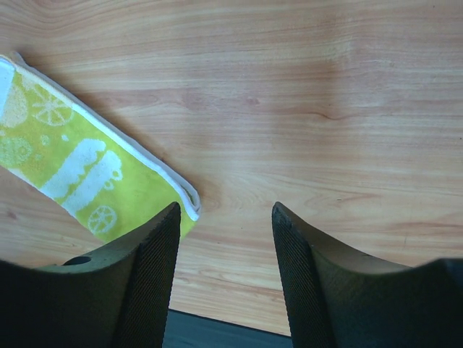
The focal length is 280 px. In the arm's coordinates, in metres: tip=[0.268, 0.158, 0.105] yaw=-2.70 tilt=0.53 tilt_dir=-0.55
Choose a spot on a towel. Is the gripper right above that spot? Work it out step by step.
Towel: pixel (60, 146)
Where the gripper would land: (261, 153)
Gap right in the image ≈ -0.199 m
Gap up in the image ≈ -0.009 m, ignoring height (the point only appears above the landing spot because of the viewpoint)
Image right, in the arm's axes = (cos(yaw), sin(yaw)) = (cos(-2.70), sin(-2.70)) = (-0.904, -0.427)
Image up, in the arm's axes = (-sin(yaw), cos(yaw)) = (0.427, -0.904)
Move = gap right × image right + gap up × image up = -0.199 × (-0.904, -0.427) + (-0.009) × (0.427, -0.904) = (0.176, 0.093) m
Goal = tip + move = (0.268, 0.158) + (0.176, 0.093) = (0.444, 0.251) m
Length of the move = √(0.176² + 0.093²) = 0.199 m
Lined up (within 0.02 m)? 0.199 ≥ 0.02, so no
